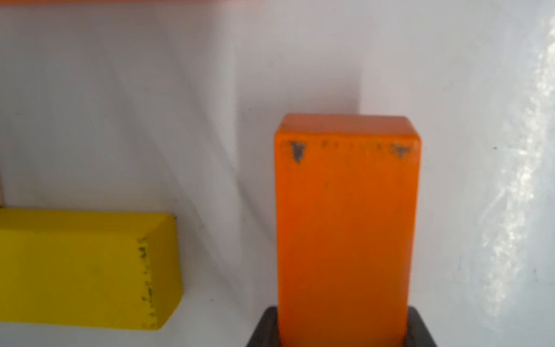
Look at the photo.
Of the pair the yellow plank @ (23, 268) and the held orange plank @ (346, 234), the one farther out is the yellow plank.
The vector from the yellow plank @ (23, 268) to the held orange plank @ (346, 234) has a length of 10.0 centimeters.
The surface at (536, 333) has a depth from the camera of 10.9 centimeters.
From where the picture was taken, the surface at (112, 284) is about 11.9 centimeters away.
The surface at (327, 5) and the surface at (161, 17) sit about 4.7 centimeters from each other.
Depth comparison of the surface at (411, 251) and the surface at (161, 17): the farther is the surface at (161, 17).
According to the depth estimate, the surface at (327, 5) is 9.2 centimeters from the camera.
